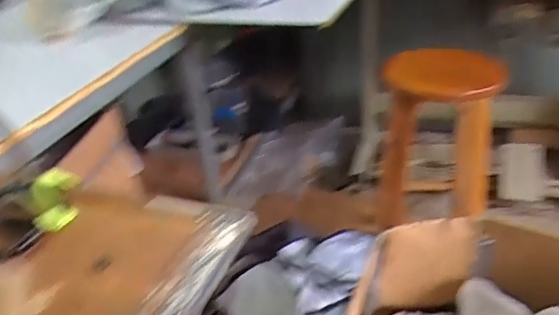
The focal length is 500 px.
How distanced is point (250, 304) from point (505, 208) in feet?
3.239

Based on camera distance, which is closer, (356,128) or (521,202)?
(521,202)

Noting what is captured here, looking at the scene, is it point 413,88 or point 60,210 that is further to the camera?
point 413,88

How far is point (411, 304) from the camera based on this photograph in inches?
33.61

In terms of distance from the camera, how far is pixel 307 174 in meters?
1.992

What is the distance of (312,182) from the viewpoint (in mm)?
2019

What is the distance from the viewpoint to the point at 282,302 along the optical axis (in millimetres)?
1128

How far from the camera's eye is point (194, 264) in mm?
408

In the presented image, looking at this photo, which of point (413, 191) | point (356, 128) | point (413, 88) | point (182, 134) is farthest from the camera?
point (356, 128)

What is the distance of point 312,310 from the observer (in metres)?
1.135

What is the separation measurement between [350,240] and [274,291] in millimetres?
316

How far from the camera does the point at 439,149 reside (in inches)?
72.69

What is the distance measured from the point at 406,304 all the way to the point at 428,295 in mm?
41

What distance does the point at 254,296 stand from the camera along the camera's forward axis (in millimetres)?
1145

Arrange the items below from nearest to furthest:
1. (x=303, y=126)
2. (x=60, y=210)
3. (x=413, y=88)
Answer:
(x=60, y=210)
(x=413, y=88)
(x=303, y=126)

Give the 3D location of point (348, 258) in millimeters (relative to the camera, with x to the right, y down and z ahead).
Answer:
(178, 258, 1279)

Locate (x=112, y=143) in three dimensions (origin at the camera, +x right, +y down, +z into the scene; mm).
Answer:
(-552, -47, 1651)

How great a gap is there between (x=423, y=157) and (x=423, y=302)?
3.342 feet

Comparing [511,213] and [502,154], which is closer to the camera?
[511,213]

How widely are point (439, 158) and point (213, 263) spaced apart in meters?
1.582

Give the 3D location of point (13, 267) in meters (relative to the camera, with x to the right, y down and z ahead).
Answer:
(-0.232, 0.096, 0.435)

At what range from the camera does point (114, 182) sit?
1686mm

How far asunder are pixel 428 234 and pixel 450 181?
81.4cm
